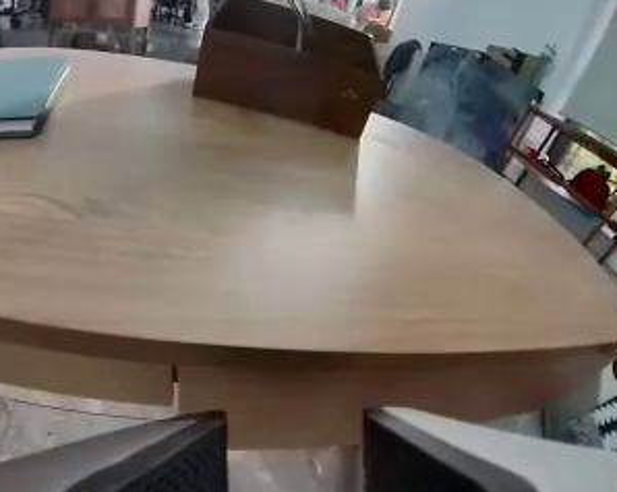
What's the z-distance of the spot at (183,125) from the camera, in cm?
I'd estimate 21.7 centimeters.
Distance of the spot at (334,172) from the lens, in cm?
Depth: 23.0 centimeters.
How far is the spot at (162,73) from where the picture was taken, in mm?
Roughly 340 millimeters.
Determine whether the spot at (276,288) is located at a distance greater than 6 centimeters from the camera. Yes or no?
yes
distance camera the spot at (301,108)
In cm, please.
I'd estimate 31.1 centimeters.
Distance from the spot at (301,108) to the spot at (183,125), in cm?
I'd say 13.8 centimeters.
